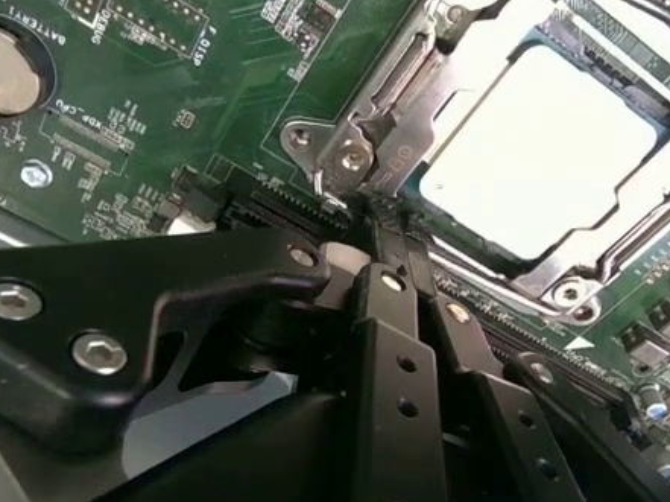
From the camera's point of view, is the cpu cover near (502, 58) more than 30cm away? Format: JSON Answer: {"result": false}
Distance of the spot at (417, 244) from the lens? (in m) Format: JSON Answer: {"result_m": 0.147}
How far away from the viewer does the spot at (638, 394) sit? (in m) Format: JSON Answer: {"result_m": 0.184}
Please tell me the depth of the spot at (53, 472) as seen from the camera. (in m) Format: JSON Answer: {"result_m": 0.066}
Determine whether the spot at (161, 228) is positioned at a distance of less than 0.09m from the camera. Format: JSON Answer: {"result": false}
